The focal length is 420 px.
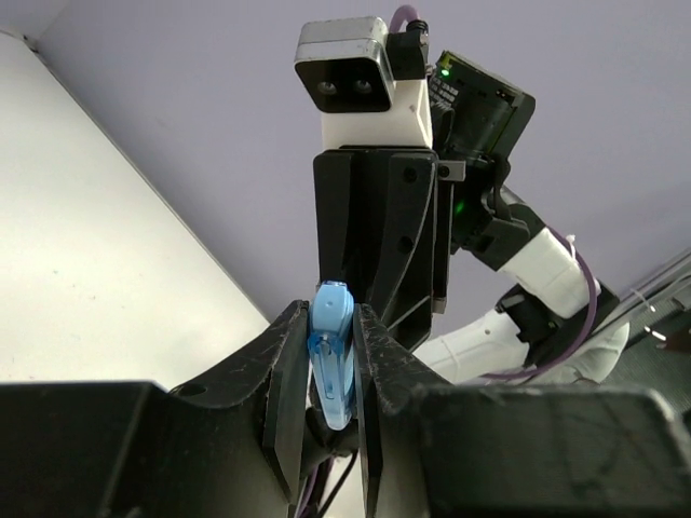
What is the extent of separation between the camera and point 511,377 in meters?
0.506

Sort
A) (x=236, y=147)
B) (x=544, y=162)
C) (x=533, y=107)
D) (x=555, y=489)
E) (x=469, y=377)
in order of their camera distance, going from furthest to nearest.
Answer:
(x=236, y=147)
(x=544, y=162)
(x=469, y=377)
(x=533, y=107)
(x=555, y=489)

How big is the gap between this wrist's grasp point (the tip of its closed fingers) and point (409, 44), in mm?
129

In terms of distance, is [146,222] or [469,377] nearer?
[469,377]

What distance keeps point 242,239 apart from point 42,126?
0.337m

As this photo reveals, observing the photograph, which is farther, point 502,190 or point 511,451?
point 502,190

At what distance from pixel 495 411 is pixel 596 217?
30.47 inches

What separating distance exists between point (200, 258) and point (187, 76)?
0.327 meters

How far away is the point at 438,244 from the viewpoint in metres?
0.235

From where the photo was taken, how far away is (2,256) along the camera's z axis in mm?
385

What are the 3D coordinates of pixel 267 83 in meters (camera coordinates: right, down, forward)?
(-0.140, -0.312, 0.723)

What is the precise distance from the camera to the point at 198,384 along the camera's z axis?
2.94 inches

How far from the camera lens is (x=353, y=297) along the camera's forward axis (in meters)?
0.219

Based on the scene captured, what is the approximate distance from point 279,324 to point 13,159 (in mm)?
538

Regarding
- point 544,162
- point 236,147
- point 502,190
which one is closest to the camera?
point 502,190

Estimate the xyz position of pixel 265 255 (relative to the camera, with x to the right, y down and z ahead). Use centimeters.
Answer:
(-15.4, -1.8, 78.3)

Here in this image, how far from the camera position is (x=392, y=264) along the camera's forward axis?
0.201m

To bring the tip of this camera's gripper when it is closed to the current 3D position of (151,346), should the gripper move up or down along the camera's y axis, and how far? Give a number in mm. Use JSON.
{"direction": "down", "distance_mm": 75}

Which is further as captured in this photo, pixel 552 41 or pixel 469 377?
pixel 552 41

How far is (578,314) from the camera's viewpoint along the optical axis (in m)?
0.472

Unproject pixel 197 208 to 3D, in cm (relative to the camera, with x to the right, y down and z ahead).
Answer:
(-28.0, -10.4, 77.9)

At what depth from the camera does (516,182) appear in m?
0.692

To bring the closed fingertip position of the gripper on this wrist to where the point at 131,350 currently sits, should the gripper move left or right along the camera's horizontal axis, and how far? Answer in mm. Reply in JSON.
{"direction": "left", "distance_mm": 221}

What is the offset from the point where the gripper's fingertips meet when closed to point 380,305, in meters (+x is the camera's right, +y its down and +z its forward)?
(0.021, 0.003, 0.048)

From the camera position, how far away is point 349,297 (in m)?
0.136

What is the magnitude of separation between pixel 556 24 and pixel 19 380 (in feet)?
2.610

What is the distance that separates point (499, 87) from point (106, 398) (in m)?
0.275
